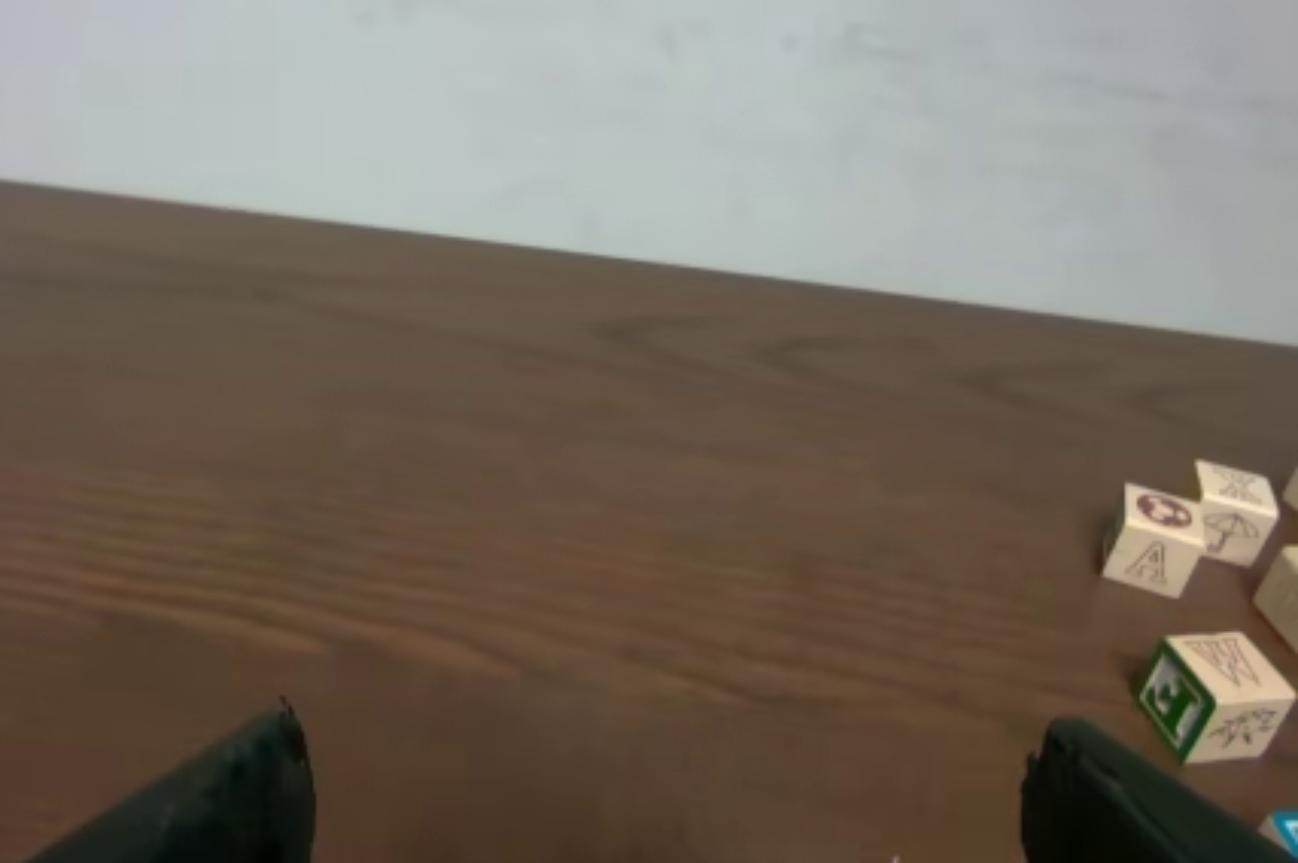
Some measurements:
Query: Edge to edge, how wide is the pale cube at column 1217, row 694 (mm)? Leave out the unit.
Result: 47
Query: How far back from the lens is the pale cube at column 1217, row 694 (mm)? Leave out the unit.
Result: 305
